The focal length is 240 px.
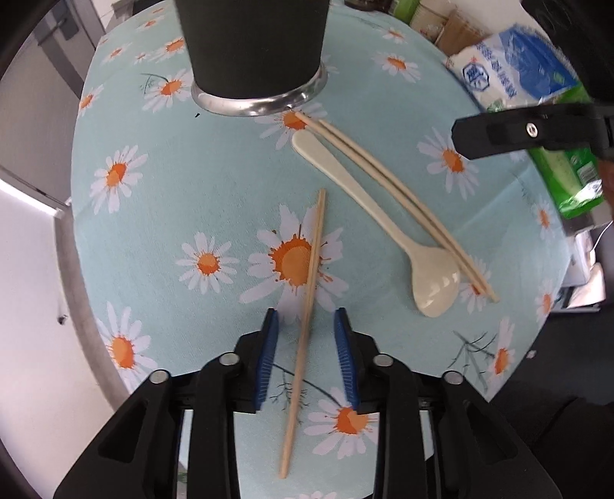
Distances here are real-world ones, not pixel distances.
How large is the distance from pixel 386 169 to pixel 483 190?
3.96 inches

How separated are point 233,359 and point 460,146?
0.442 ft

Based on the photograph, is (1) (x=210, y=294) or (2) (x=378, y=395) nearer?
(2) (x=378, y=395)

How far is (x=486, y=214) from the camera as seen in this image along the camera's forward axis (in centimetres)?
15.8

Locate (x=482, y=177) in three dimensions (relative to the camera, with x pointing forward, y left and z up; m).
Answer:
(0.165, -0.159, 0.073)

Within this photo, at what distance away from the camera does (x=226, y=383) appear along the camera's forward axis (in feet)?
0.221

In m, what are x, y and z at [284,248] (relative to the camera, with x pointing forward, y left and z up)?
(0.138, 0.014, 0.005)

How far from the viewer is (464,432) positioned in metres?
0.041

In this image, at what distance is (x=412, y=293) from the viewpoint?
140 millimetres

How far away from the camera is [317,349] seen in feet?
0.423

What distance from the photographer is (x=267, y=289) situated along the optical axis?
133mm

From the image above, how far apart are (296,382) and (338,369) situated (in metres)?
0.026

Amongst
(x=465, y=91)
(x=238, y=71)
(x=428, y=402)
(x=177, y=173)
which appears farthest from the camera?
(x=465, y=91)

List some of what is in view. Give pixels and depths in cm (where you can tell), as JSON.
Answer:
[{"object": "single chopstick", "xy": [307, 307], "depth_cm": 13.2}, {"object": "black utensil holder", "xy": [251, 46]}, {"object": "cream plastic spoon", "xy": [378, 218], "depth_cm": 14.3}]

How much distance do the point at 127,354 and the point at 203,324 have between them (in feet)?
0.221

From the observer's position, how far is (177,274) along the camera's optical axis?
0.422 ft

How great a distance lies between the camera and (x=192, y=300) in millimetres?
127

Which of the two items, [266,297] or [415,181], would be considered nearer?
[266,297]
